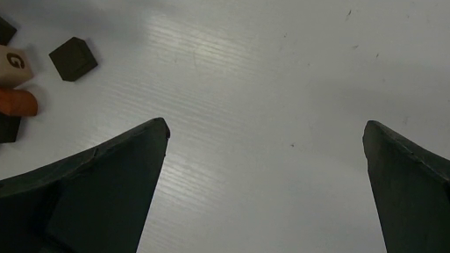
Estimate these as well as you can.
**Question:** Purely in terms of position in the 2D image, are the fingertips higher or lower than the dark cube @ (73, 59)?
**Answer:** lower

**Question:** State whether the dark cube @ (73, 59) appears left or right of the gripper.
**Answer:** left

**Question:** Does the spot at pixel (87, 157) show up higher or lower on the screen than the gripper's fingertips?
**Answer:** lower

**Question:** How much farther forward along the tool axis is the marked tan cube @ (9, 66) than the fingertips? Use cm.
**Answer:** 12.2 cm

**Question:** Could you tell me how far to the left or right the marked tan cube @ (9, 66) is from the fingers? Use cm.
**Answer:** left by 23.1 cm

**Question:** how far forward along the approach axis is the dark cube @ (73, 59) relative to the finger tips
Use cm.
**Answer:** 13.0 cm

